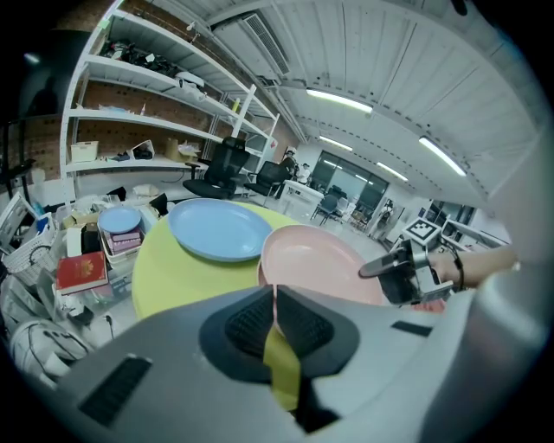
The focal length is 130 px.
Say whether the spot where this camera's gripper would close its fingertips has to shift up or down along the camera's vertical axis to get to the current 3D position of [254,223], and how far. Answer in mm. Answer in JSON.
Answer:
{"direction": "up", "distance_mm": 49}

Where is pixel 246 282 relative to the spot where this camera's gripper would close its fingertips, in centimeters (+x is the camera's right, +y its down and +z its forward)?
(-5.7, 4.9, 9.8)

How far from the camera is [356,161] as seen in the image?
4475 millimetres

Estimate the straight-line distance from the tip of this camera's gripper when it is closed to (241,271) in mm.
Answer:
138

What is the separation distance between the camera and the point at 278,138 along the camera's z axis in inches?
151.26

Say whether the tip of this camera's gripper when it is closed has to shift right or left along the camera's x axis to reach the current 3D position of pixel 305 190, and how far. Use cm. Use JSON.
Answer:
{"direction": "right", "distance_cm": 43.2}

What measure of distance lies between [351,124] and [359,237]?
3.410m

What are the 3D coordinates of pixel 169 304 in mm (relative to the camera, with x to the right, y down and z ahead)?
(-134, 104, 123)

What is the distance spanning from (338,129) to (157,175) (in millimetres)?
4762

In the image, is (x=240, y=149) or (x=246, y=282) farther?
(x=240, y=149)

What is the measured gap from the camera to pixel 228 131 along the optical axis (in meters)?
2.191

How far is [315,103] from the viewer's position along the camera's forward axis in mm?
2531

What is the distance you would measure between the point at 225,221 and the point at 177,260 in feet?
0.591

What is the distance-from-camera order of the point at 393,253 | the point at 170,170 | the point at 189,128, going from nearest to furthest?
the point at 393,253 < the point at 189,128 < the point at 170,170

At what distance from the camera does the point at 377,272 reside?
20.9cm

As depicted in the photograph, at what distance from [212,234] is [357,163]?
233.53 inches

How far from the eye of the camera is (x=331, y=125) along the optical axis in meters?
3.349

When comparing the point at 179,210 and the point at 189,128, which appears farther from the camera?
the point at 189,128

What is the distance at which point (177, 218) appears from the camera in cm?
25.0

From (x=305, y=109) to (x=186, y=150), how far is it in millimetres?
3572

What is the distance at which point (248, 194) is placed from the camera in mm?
2998

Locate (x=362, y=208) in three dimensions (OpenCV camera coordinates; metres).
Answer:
(3.629, -0.587, 4.841)

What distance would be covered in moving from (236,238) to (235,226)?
5.4 cm

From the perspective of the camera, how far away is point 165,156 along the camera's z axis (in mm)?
1266

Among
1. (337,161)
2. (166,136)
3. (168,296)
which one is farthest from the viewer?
(337,161)

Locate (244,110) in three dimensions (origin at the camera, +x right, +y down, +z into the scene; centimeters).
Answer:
(-45.2, -167.3, 157.5)
